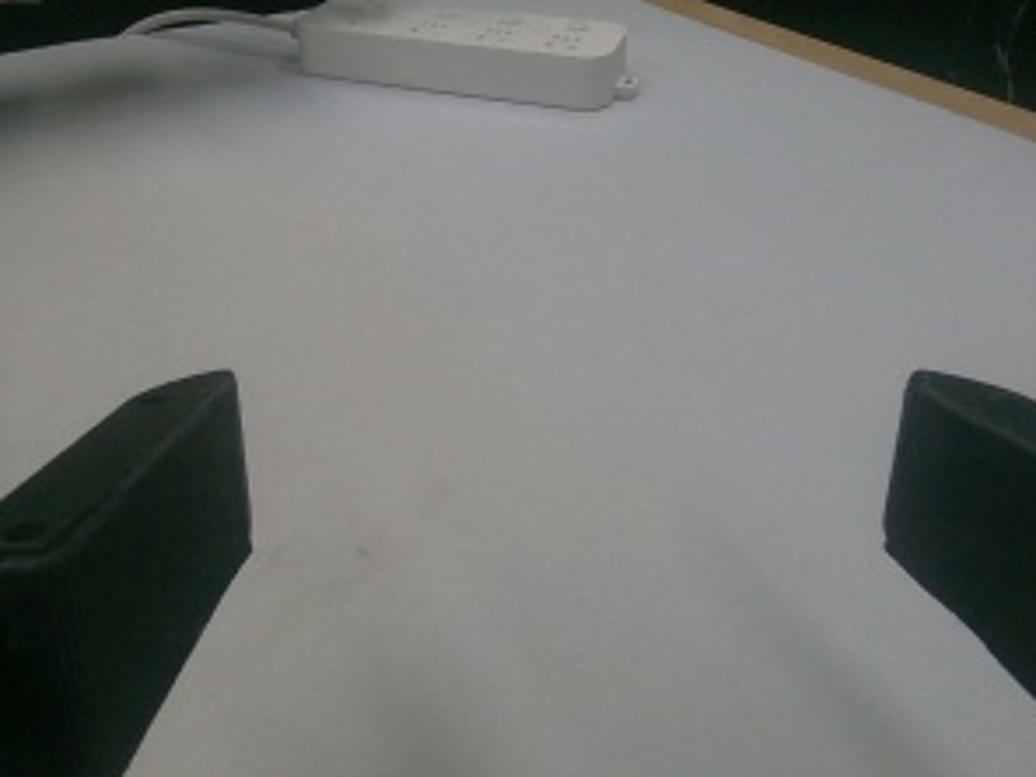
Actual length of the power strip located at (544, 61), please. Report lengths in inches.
about 7.7 in
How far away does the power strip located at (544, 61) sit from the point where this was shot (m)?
about 0.419 m
